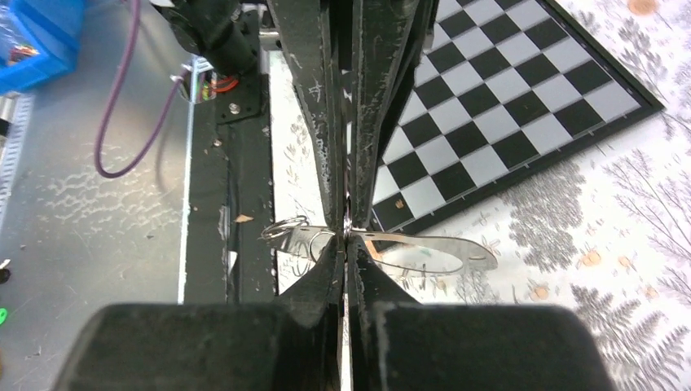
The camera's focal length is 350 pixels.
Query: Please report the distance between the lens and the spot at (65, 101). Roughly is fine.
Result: 61 centimetres
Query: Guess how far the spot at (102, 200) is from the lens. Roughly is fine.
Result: 51 centimetres
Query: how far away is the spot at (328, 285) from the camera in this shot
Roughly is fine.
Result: 9 centimetres
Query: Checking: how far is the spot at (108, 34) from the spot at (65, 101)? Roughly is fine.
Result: 15 centimetres
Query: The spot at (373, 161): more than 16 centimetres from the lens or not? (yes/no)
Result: no
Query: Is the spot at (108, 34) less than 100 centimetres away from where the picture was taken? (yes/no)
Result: yes
